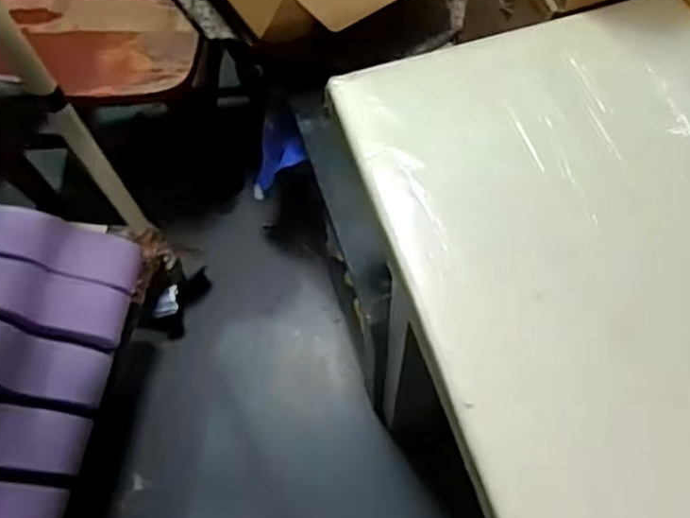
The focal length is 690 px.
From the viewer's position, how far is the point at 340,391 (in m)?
1.308

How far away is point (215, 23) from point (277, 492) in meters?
0.770

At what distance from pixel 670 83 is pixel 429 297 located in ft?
1.135

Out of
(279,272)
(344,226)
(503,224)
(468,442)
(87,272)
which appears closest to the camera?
(468,442)

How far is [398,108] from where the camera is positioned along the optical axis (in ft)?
2.132

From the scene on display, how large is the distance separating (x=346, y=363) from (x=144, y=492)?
364 mm

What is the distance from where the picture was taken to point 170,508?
49.75 inches

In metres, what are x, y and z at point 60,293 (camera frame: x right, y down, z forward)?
(-0.372, 0.035, 1.051)

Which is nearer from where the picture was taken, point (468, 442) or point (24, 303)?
point (468, 442)

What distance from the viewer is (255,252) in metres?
1.406

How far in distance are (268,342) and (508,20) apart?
756 millimetres

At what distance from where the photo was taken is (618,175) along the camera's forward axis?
627 mm

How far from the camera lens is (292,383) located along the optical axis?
132.8cm

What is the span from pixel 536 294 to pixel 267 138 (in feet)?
2.433

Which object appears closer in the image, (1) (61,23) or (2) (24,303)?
(2) (24,303)

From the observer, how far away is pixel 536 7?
2.495 feet

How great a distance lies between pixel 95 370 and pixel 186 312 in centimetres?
31.2

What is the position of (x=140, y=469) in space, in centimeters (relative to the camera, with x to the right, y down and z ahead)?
(-31.2, 32.2, 127.7)

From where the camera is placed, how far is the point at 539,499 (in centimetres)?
53.3

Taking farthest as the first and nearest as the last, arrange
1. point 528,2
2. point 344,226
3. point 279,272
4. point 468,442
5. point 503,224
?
1. point 279,272
2. point 344,226
3. point 528,2
4. point 503,224
5. point 468,442

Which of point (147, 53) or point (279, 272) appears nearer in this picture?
point (147, 53)

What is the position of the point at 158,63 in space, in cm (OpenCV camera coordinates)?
(-27.9, -30.4, 109.2)

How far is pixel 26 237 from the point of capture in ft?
3.308
